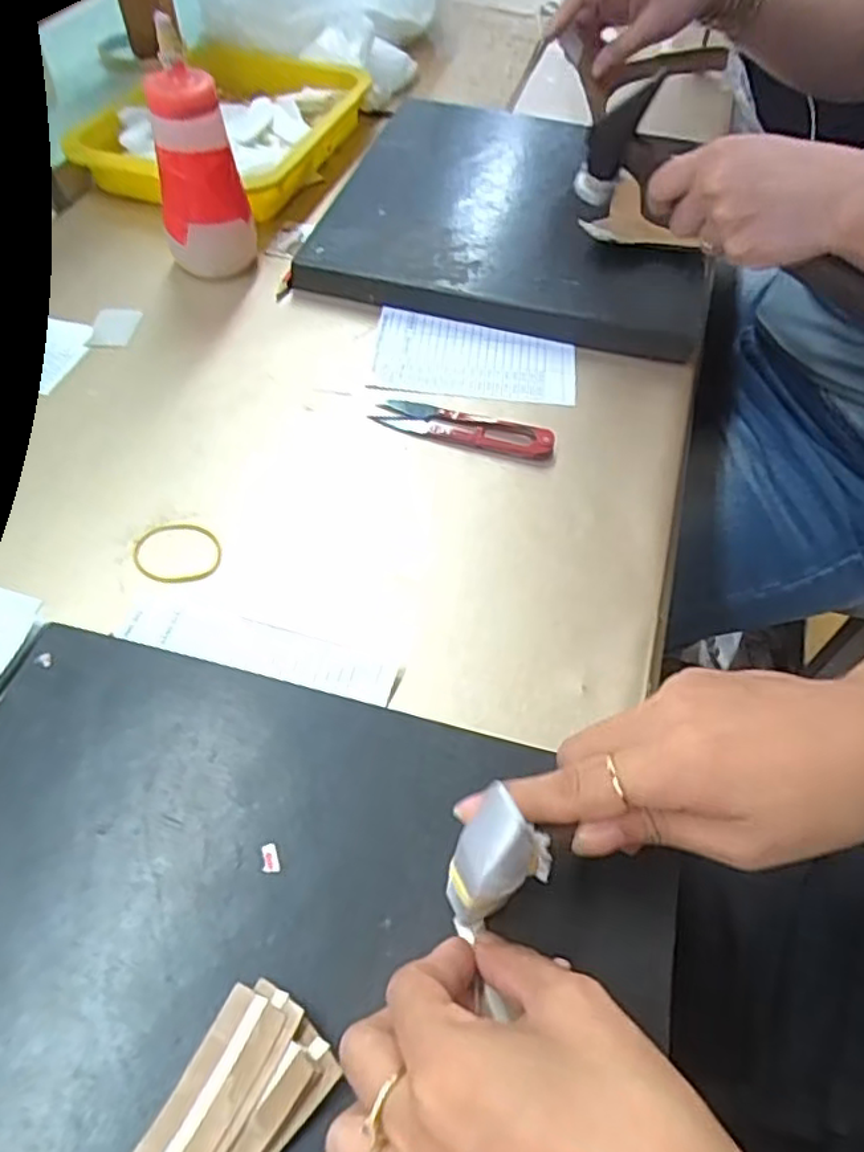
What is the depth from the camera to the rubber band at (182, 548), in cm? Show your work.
Edge pixels: (131, 553), (221, 553)
Actual span parallel to the image plane ≈ 5.0 cm
Span in the image = 221 - 131 = 90 px
Focal length ≈ 740 px
Depth = focal length × actual span / span in the image = 740 × 5.0 / 90 = 41.1 cm
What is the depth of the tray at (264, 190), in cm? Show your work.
Edge pixels: (68, 131), (317, 177)
Actual span parallel to the image plane ≈ 22.8 cm
Span in the image = √((317 - 68)² + (177 - 131)²) = 253 px
Depth = focal length × actual span / span in the image = 740 × 22.8 / 253 = 66.7 cm
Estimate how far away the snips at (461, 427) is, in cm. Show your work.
Edge pixels: (372, 410), (554, 449)
Actual span parallel to the image plane ≈ 12.0 cm
Span in the image = √((554 - 372)² + (449 - 410)²) = 186 px
Depth = focal length × actual span / span in the image = 740 × 12.0 / 186 = 47.7 cm
